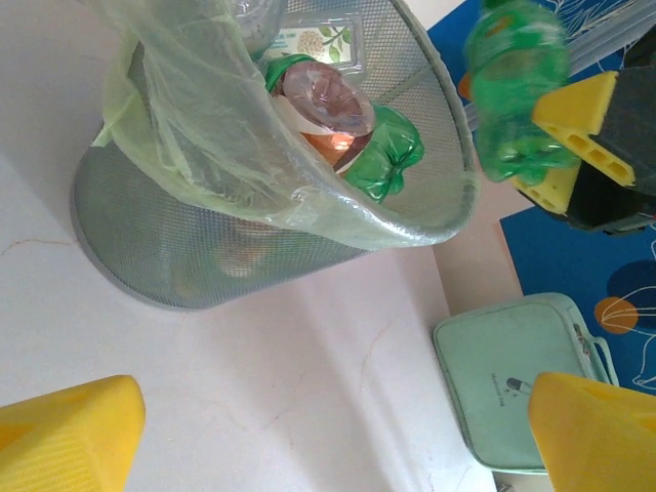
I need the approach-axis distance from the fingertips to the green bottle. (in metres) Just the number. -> 0.212
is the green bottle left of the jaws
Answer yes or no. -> No
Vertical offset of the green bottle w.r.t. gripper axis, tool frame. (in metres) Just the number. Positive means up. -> +0.074
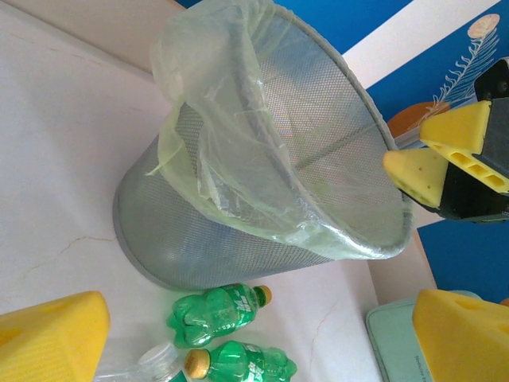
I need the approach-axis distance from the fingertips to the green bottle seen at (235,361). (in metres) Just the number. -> 0.181
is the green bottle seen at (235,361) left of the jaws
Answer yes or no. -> Yes
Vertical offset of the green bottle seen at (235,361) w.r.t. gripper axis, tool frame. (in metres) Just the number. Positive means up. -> -0.279
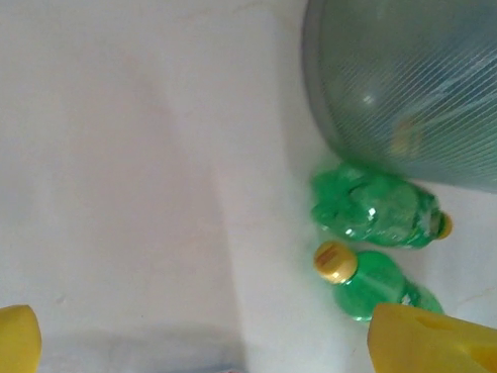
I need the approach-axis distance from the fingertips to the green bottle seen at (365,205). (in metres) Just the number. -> 0.191
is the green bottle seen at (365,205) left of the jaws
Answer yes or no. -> No
